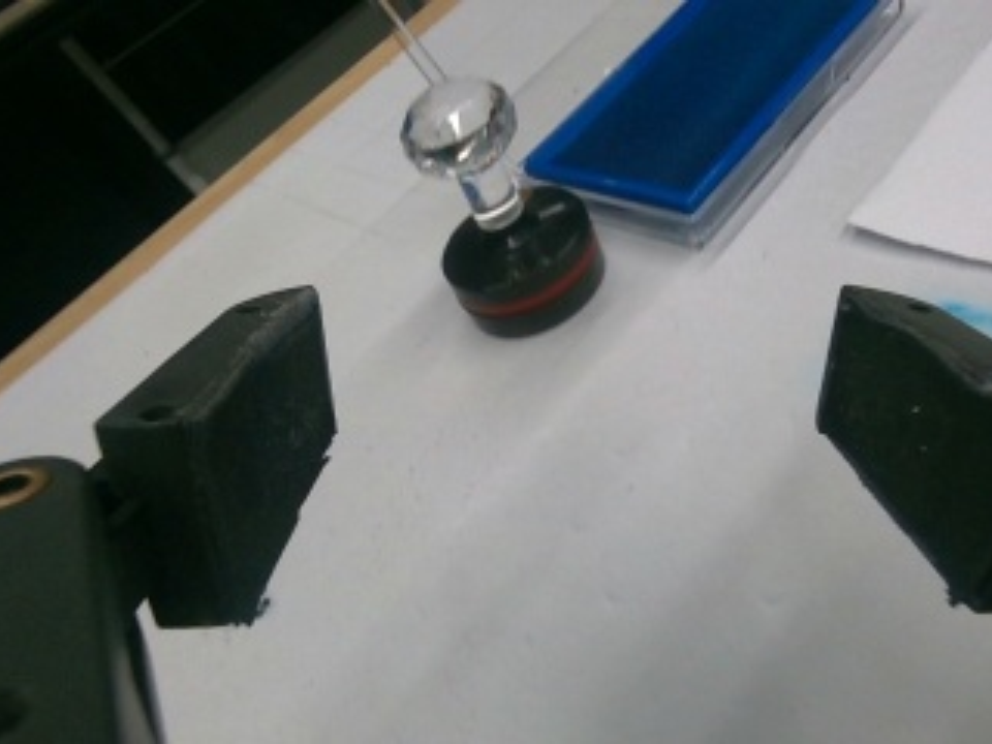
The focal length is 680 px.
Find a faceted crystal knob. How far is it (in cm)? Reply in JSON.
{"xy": [457, 131], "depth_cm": 19.0}
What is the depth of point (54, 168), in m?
1.37
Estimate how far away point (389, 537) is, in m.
0.20
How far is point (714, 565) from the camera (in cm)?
15.5
